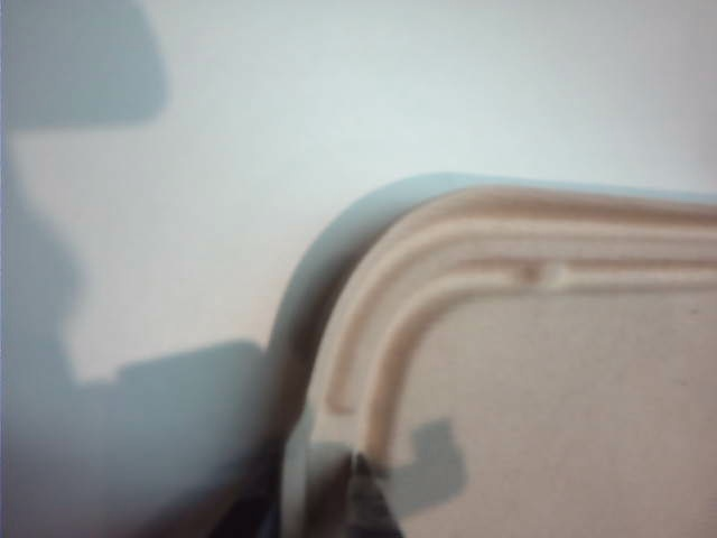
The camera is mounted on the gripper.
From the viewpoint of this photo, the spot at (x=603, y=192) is 5.4 inches away.
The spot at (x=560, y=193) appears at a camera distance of 5.1 inches.
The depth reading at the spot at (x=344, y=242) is 4.2 inches.
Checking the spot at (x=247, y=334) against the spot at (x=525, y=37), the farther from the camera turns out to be the spot at (x=525, y=37).
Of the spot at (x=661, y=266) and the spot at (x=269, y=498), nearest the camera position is the spot at (x=269, y=498).
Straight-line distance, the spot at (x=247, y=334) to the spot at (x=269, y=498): 1.2 inches.
